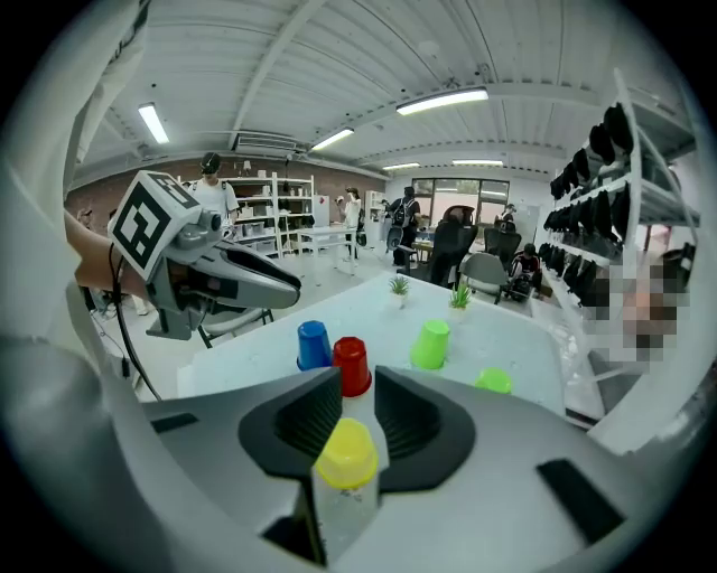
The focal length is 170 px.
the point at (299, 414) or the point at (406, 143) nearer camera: The point at (299, 414)
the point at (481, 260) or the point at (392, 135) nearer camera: The point at (481, 260)
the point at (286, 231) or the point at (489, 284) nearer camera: The point at (489, 284)
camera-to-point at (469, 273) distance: 4.9 feet
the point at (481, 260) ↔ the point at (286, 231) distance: 12.9 feet
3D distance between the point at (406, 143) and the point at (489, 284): 13.0 feet
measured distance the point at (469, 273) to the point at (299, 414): 6.0 feet
